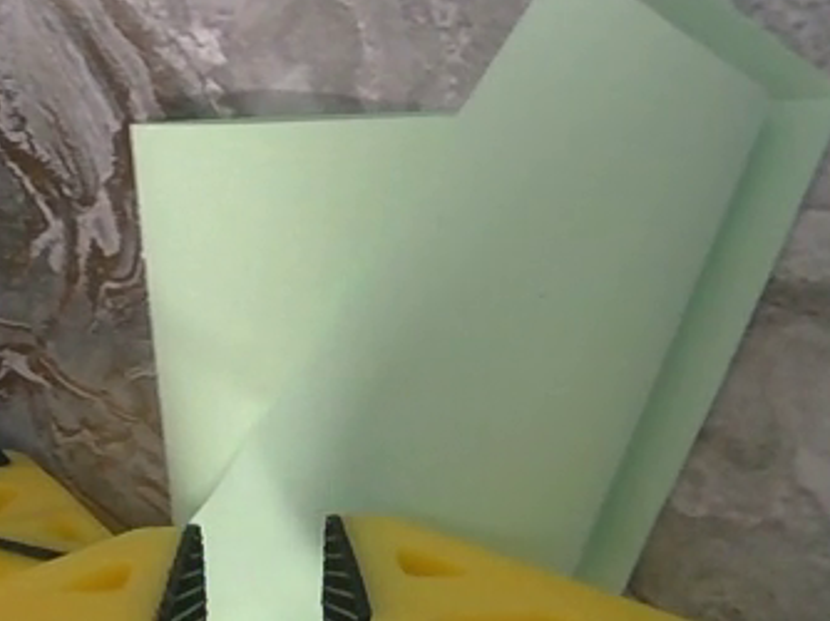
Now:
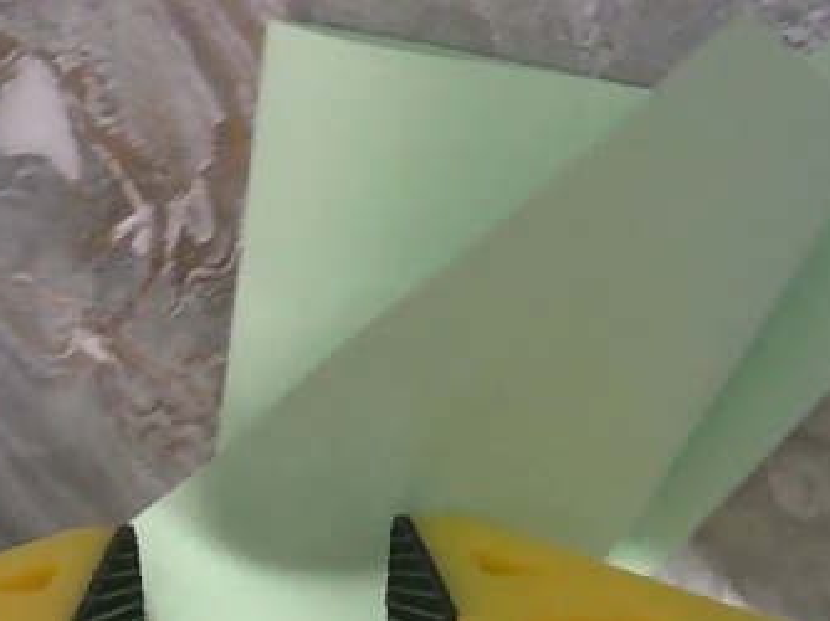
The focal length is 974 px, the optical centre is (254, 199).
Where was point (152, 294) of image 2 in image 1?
[70, 310]
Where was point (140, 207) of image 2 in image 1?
[52, 222]
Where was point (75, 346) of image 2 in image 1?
[7, 367]
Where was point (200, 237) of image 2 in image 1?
[108, 249]
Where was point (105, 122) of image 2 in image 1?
[16, 138]
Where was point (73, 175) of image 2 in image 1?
out of view
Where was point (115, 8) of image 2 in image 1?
[16, 22]
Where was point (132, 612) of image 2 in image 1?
on the gripper
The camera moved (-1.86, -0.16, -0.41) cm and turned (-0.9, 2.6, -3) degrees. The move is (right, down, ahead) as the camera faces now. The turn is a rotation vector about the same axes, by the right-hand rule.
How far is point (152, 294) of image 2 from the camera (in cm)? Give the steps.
Same point in image 1: (70, 310)
Lens distortion: small
Without the rotation = (70, 310) rotated by (0.9, -2.6, 3) degrees = (19, 285)
Parallax in x = 19 - 152 = -133 px
Pixels from centre = 19 - 254 = -235 px
Depth = (focal length × move right - pixels from centre × move ahead) / parallax = (974 × (-1.86) - (-235) × (-0.41)) / (-133) = (-1811.64 - 96.35) / (-133) = -1907.99 / (-133) = 14.3 cm
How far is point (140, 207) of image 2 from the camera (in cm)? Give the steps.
Same point in image 1: (52, 222)
Lens distortion: small
Without the rotation = (52, 222) rotated by (0.9, -2.6, 3) degrees = (5, 195)
Parallax in x = 5 - 140 = -135 px
Pixels from centre = 5 - 254 = -249 px
Depth = (focal length × move right - pixels from centre × move ahead) / parallax = (974 × (-1.86) - (-249) × (-0.41)) / (-135) = (-1811.64 - 102.09) / (-135) = -1913.73 / (-135) = 14.2 cm
